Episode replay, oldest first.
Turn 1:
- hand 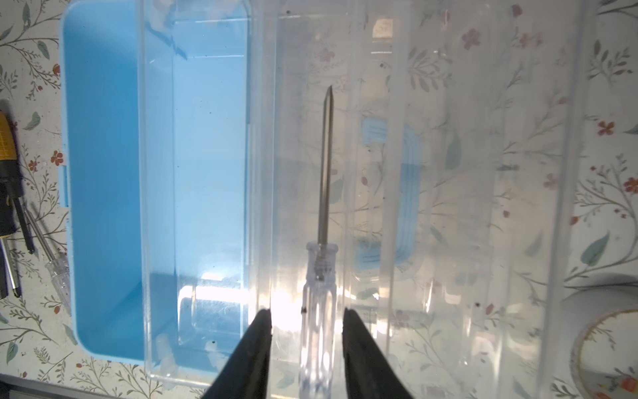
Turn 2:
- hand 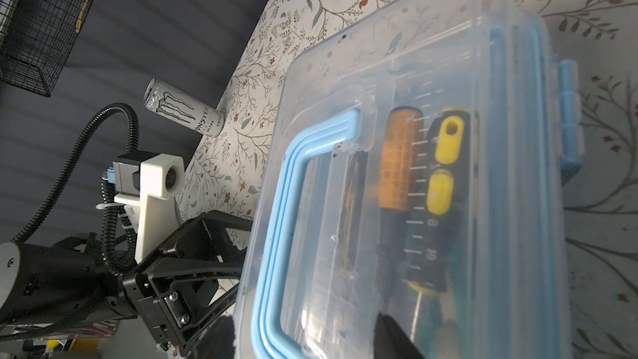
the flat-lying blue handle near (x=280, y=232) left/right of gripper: left
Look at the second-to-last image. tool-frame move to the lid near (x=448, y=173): 13.3 cm to the right; 1.1 cm up; 12.9 cm forward
